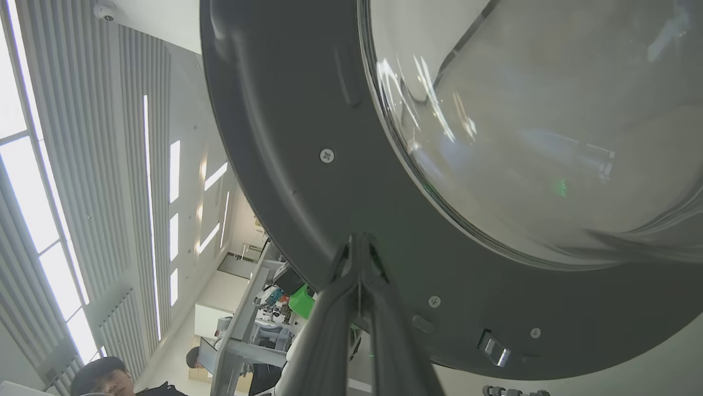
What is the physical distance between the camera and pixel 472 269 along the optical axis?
0.15 meters

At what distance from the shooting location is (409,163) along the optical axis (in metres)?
0.14
